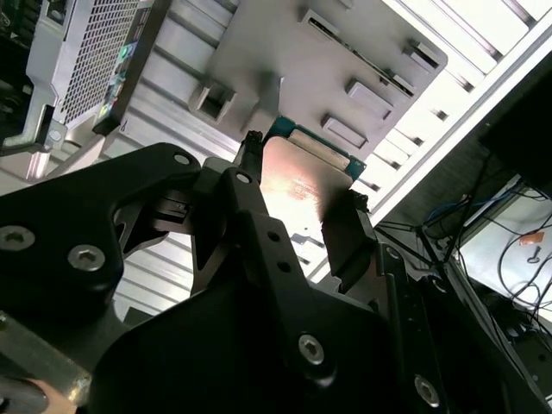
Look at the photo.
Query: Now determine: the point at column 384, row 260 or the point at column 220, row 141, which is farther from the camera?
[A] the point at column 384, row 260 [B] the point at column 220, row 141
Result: [B] the point at column 220, row 141
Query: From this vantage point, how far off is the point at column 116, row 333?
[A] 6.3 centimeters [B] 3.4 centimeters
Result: [A] 6.3 centimeters
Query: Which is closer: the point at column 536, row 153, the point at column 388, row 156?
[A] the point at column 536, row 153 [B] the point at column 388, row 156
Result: [B] the point at column 388, row 156
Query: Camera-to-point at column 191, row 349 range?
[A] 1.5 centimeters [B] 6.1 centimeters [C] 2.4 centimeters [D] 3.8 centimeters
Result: [B] 6.1 centimeters
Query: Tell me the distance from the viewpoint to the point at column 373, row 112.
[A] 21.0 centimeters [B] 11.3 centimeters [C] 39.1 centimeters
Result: [C] 39.1 centimeters
